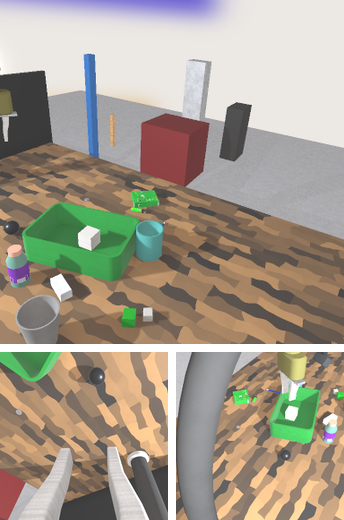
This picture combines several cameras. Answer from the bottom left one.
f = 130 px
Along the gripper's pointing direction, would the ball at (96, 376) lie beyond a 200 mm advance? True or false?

true

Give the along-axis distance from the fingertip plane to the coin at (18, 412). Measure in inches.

The coin at (18, 412): 11.7 in.

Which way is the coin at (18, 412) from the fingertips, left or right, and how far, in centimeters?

24.5 cm left, more or less.

